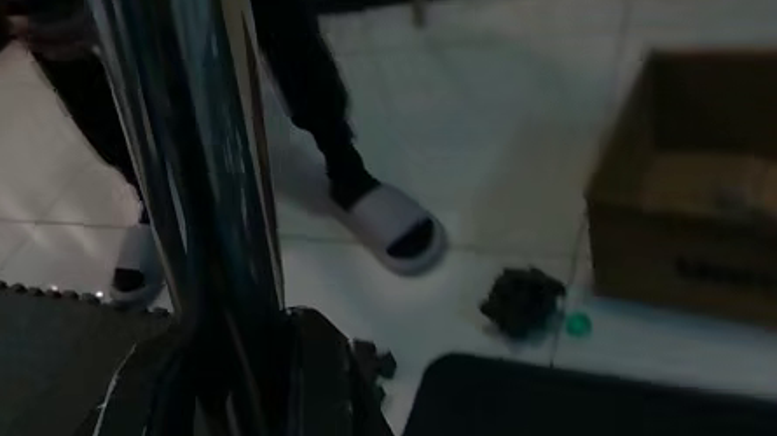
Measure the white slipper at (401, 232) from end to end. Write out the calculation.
Physical size ≈ 13.9 cm
Edges: (364, 194), (432, 265)
Size in pixels = √((432 − 364)² + (265 − 194)²) = 98 px
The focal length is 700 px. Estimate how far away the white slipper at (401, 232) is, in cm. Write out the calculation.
Depth = focal length × physical size ÷ size in pixels = 700 × 13.9 ÷ 98 = 99.3 cm
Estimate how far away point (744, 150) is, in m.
0.88
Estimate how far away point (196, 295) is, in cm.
9.5
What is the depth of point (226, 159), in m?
0.09
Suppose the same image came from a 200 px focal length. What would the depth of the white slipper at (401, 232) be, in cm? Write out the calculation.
Depth = focal length × physical size ÷ size in pixels = 200 × 13.9 ÷ 98 = 28.4 cm
